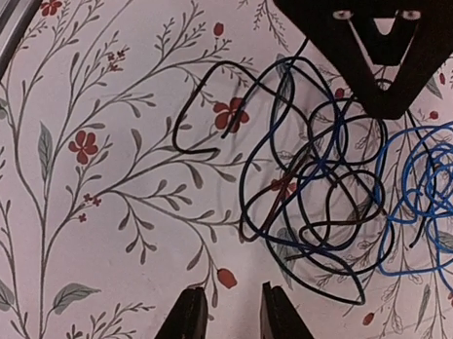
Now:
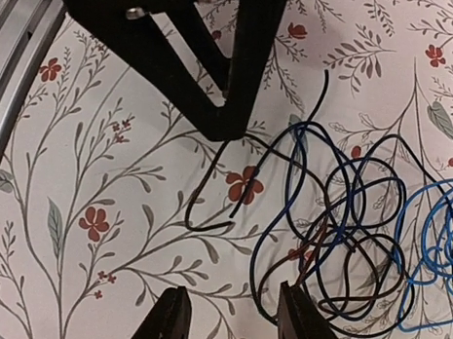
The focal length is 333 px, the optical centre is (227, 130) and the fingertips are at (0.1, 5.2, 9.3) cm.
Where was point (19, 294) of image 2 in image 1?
[4, 219]
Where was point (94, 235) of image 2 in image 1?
[82, 158]
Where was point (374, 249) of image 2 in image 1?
[356, 188]
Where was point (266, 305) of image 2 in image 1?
[247, 232]
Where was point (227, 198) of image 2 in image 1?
[214, 126]
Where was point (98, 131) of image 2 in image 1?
[94, 61]
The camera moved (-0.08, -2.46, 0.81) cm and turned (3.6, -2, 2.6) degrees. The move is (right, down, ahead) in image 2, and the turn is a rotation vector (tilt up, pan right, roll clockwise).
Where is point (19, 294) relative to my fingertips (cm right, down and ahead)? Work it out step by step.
In image 1: (4, 219)
Lens distortion: too large to triangulate
Estimated depth ≈ 13.5 cm
Right of the camera ≈ -10.8 cm
Down from the camera ≈ 8.5 cm
Offset = (right, down, depth) - fingertips = (-10.8, 8.5, 13.5) - (0.1, 5.2, 9.3) = (-10.9, 3.3, 4.2) cm
Between the fingers? no
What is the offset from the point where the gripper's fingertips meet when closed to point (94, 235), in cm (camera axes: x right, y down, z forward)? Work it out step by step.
In image 1: (82, 158)
Lens distortion: too large to triangulate
Estimated depth ≈ 14.9 cm
Right of the camera ≈ -6.5 cm
Down from the camera ≈ 5.1 cm
Offset = (right, down, depth) - fingertips = (-6.5, 5.1, 14.9) - (0.1, 5.2, 9.3) = (-6.6, -0.1, 5.6) cm
Between the fingers? no
